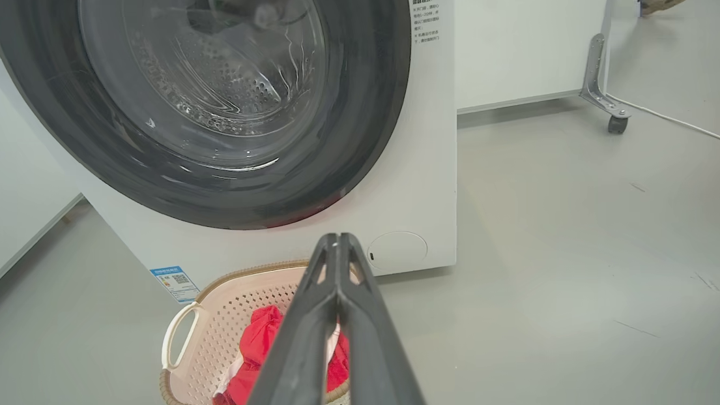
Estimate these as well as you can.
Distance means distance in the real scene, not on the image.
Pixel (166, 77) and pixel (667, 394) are 79.4 cm apart.
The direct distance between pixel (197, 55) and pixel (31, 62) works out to 19.7 cm.
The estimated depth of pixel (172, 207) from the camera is 48.8 cm.
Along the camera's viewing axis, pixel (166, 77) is 45.0 cm out.
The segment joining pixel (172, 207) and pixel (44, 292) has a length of 83.1 cm.
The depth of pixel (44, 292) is 90.1 cm.
